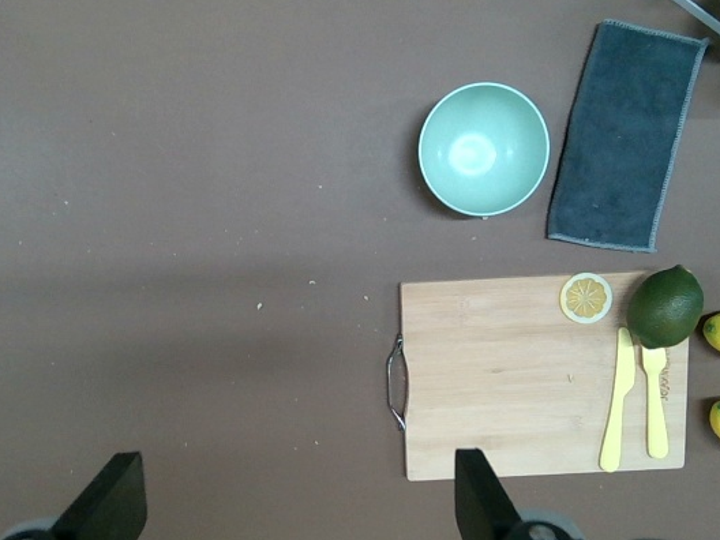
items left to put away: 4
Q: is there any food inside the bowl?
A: no, the bowl is empty.
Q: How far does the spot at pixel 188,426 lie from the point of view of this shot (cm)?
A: 61.5
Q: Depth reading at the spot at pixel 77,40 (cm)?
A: 55.2
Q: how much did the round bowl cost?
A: i can't tell the bowl's price from a photo.
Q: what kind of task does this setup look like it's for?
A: food prep
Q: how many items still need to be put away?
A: 4 items
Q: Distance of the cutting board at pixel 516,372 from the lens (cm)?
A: 61.2
